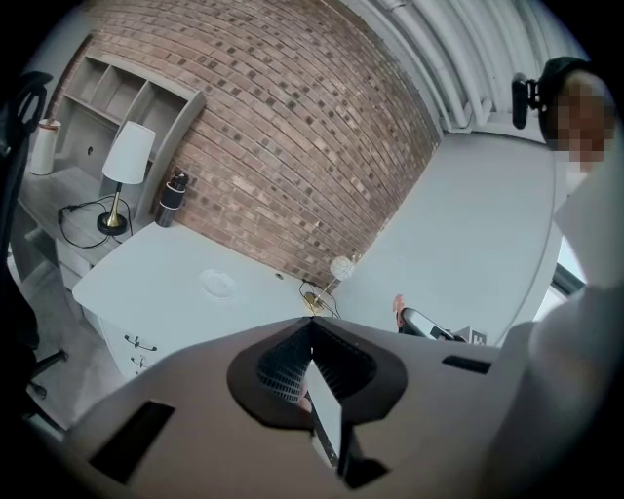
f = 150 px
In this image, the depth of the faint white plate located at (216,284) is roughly 0.508 metres.
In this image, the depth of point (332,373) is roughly 0.082 metres.
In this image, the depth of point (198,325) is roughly 0.335 metres.
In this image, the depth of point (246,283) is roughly 0.652 metres.
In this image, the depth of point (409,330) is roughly 0.213 metres.
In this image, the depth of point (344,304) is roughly 1.148 metres.
